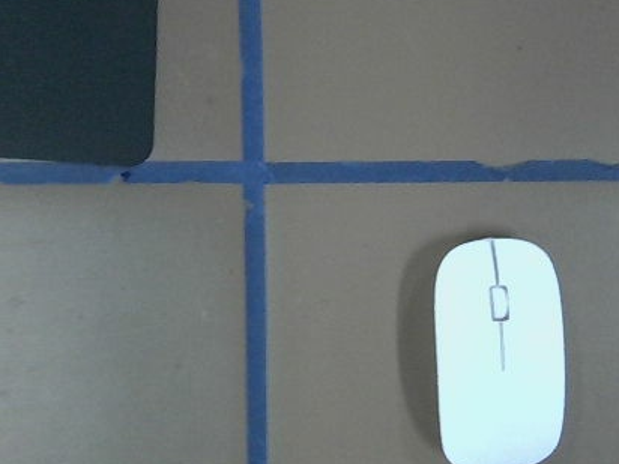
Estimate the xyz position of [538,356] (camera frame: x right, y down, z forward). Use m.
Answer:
(0.102, 0.056, 0.306)

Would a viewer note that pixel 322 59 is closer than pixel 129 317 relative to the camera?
Yes

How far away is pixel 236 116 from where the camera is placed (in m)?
0.318

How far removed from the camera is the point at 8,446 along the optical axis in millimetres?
348

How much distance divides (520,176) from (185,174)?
0.154m

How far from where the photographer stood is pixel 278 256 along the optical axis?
327 millimetres

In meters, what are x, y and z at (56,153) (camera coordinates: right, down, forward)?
(-0.113, -0.035, 0.323)

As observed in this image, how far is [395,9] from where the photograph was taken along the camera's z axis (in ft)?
1.009

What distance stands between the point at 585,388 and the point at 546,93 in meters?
0.143

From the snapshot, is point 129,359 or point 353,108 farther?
point 129,359

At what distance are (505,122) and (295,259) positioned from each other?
11.5cm

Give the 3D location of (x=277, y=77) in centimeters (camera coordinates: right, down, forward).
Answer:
(-1.4, -6.9, 31.4)

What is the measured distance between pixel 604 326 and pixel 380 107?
5.89 inches

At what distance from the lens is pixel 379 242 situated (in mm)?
324

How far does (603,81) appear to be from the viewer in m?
0.308

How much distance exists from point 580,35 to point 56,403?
11.74 inches

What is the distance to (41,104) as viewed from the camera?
31.9cm

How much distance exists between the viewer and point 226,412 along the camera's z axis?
1.118ft

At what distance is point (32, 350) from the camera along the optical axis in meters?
0.339

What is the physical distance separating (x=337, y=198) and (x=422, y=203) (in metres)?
0.040
